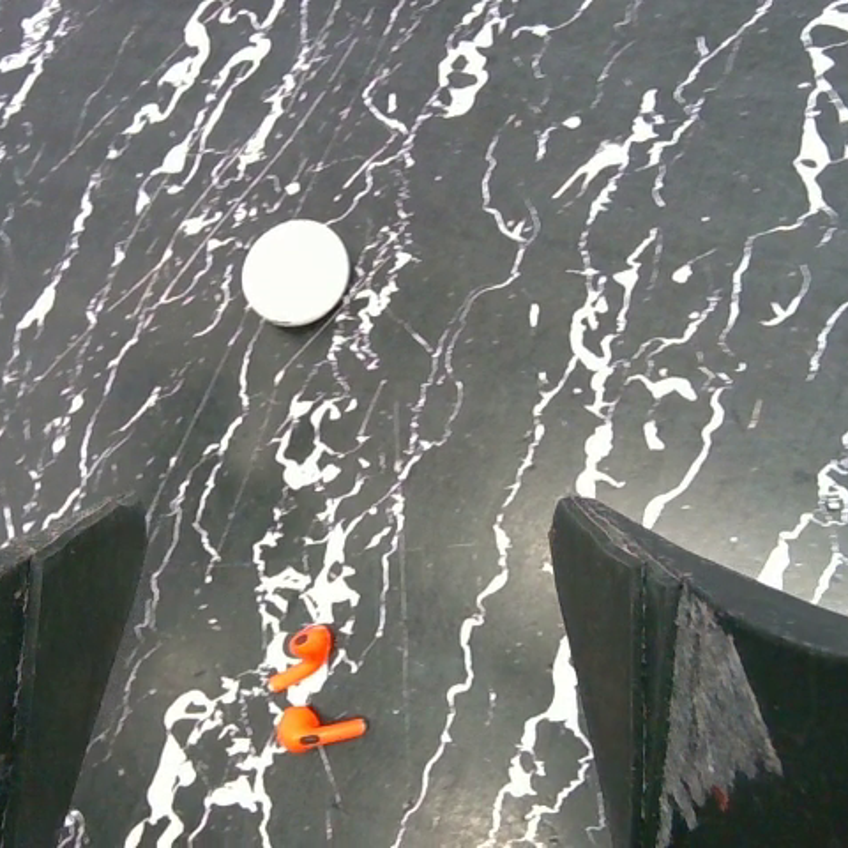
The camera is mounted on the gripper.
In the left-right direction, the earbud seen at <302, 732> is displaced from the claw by 2.2 centimetres to the left.
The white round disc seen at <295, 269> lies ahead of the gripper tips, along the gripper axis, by 17.4 centimetres.
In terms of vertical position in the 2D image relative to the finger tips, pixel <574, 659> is further down.
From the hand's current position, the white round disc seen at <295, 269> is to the left.
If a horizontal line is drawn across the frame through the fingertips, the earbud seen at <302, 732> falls below it.
